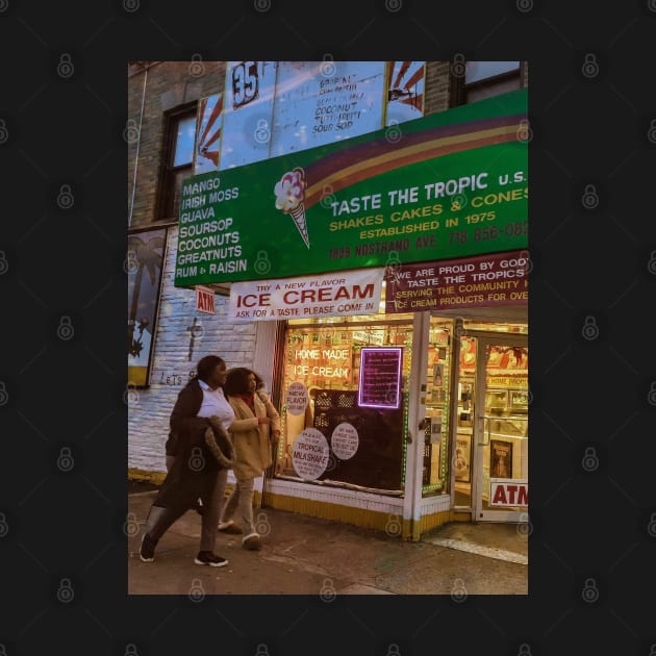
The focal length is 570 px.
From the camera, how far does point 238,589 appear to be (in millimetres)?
4781

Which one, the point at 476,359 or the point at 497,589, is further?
the point at 476,359

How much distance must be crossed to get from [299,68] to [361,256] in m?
3.76

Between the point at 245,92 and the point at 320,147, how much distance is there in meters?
2.99

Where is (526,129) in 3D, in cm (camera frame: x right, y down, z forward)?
(182, -182, 522)

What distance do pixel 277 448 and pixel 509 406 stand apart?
3.04m

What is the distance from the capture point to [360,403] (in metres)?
6.99

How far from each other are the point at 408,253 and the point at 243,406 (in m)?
2.35

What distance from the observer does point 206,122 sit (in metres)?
9.34

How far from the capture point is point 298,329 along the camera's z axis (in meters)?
7.70

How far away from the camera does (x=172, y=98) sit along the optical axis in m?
9.95

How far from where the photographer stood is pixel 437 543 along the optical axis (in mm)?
6105

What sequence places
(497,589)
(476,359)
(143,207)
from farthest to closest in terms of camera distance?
(143,207) → (476,359) → (497,589)

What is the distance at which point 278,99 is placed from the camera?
27.8 feet

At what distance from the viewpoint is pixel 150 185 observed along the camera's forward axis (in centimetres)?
989

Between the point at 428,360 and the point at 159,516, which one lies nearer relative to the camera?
the point at 159,516

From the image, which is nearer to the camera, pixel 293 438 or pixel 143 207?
pixel 293 438

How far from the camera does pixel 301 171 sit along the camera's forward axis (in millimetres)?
6797

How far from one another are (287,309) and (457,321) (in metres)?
2.08

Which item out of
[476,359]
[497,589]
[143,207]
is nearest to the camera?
[497,589]

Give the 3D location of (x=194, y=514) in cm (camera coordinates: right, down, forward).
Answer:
(-170, 237, 721)

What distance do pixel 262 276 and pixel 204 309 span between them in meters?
1.19

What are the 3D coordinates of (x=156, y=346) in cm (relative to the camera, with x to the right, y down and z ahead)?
(-281, 30, 933)
